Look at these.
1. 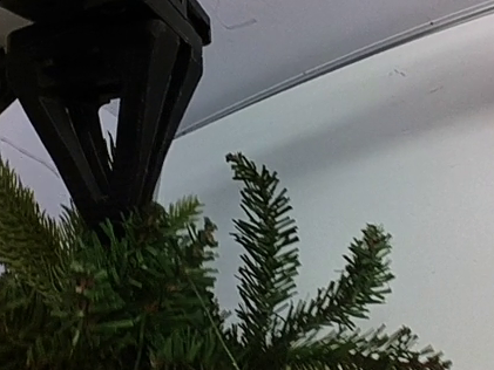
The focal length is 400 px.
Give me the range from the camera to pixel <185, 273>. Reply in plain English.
In camera coordinates, pixel <185, 273> has a depth of 13.8 cm.
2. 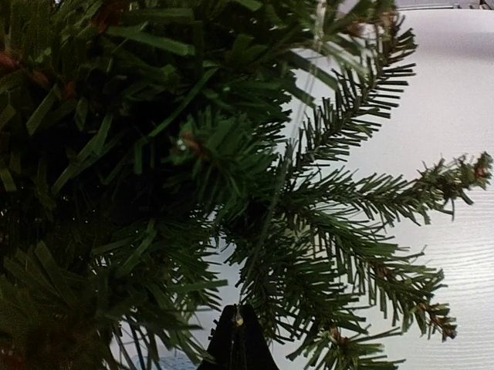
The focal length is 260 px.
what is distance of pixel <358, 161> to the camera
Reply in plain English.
Pixel <358, 161> sits 30.2 cm from the camera.
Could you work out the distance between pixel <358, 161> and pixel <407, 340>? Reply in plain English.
The direct distance between pixel <358, 161> and pixel <407, 340> works out to 21.7 cm.
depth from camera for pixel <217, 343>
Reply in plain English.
As far as I can tell, pixel <217, 343> is 6.6 cm from the camera.
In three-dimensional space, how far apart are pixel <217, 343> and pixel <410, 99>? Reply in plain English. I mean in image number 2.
The straight-line distance between pixel <217, 343> and pixel <410, 99> is 36.3 cm.
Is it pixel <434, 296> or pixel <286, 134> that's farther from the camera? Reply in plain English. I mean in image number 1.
Between pixel <434, 296> and pixel <286, 134>, the greater distance from the camera belongs to pixel <286, 134>.
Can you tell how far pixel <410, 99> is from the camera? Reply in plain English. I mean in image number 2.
The range from the camera to pixel <410, 99> is 29.3 cm.
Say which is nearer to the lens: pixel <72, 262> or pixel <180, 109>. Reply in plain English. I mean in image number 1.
Of pixel <72, 262> and pixel <180, 109>, the camera is closer to pixel <72, 262>.
